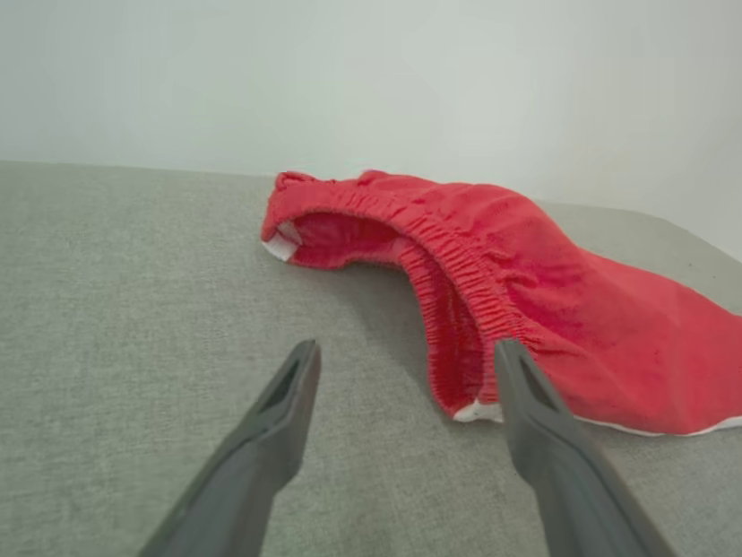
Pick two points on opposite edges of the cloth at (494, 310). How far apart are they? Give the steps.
Physical span ≈ 26.6 cm
Edge pixels: (271, 195), (720, 427)
Span in pixels = √((720 − 271)² + (427 − 195)²) = 505 px
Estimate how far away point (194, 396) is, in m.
0.166
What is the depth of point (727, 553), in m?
0.181
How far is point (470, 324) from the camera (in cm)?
18.3
